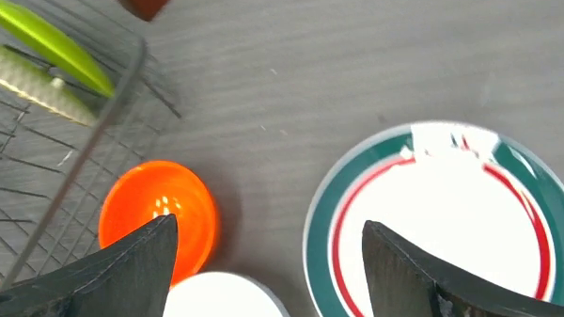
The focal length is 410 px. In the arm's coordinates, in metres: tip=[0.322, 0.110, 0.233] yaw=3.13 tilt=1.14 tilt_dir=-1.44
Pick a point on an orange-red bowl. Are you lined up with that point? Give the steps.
Orange-red bowl: pixel (157, 190)
Spot straight below the gripper: (345, 258)
Offset right in the image ≈ -0.165 m
Offset up in the image ≈ 0.062 m
Image right, in the arm's axes = (cos(yaw), sin(yaw)) = (cos(3.13), sin(3.13)) = (-1.000, 0.012)
Image up, in the arm's axes = (-sin(yaw), cos(yaw)) = (-0.012, -1.000)
Move = offset right × image right + offset up × image up = -0.165 × (-1.000, 0.012) + 0.062 × (-0.012, -1.000) = (0.164, -0.064) m
Target = tip + move = (0.322, 0.110) + (0.164, -0.064) = (0.486, 0.046) m
Distance to move = √(0.164² + (-0.064)²) = 0.176 m
Lined up (within 0.02 m)? 0.176 ≥ 0.02, so no
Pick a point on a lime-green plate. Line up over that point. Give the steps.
Lime-green plate: pixel (19, 21)
Spot straight below the gripper: (345, 258)
Offset right in the image ≈ -0.232 m
Offset up in the image ≈ 0.182 m
Image right, in the arm's axes = (cos(yaw), sin(yaw)) = (cos(3.13), sin(3.13)) = (-1.000, 0.012)
Image up, in the arm's axes = (-sin(yaw), cos(yaw)) = (-0.012, -1.000)
Move = offset right × image right + offset up × image up = -0.232 × (-1.000, 0.012) + 0.182 × (-0.012, -1.000) = (0.230, -0.185) m
Target = tip + move = (0.322, 0.110) + (0.230, -0.185) = (0.552, -0.075) m
Distance to move = √(0.230² + (-0.185)²) = 0.295 m
Lined up before the move (within 0.02 m)? 0.295 ≥ 0.02, so no
